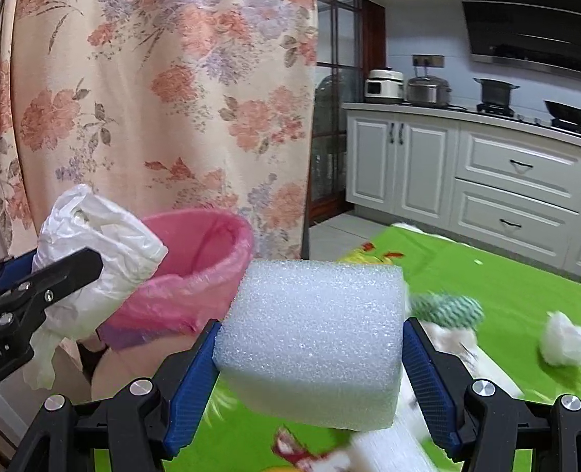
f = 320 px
Input: Is the camera closer to the spot at [433, 358] than to the spot at [199, 109]?
Output: yes
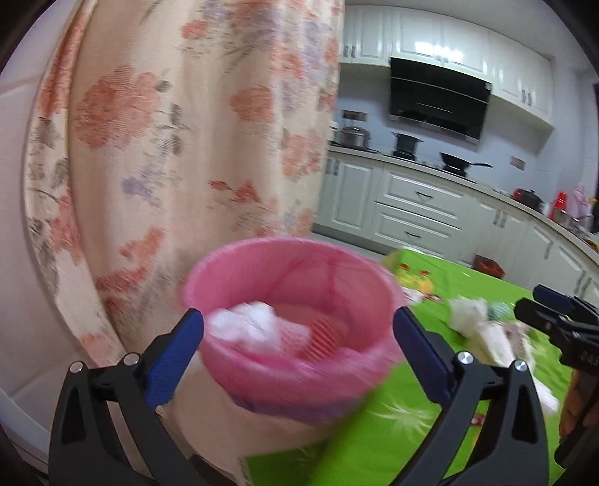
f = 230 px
Input: Is the camera closer to the spot at [486, 221] than to the spot at [151, 388]?
Output: no
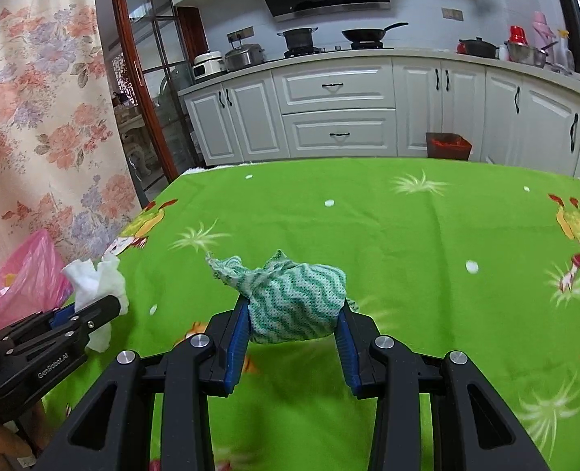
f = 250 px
Input: Is the camera closer to the spot at [150, 301] than to the spot at [368, 133]?
Output: yes
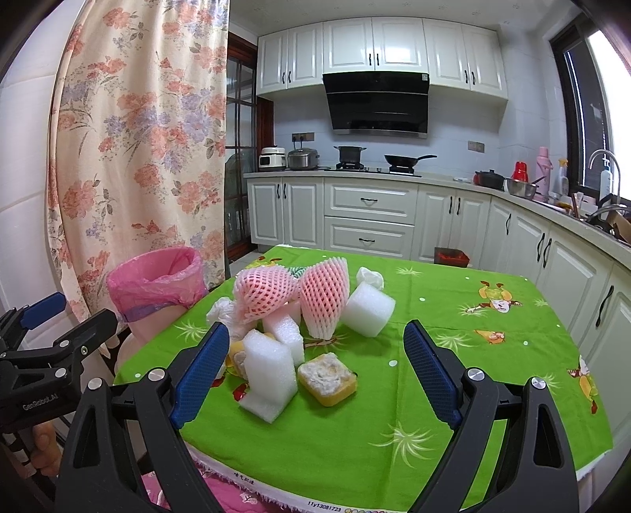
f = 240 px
Input: Is the camera closer to the spot at [247, 110] than to the spot at [209, 368]?
Output: no
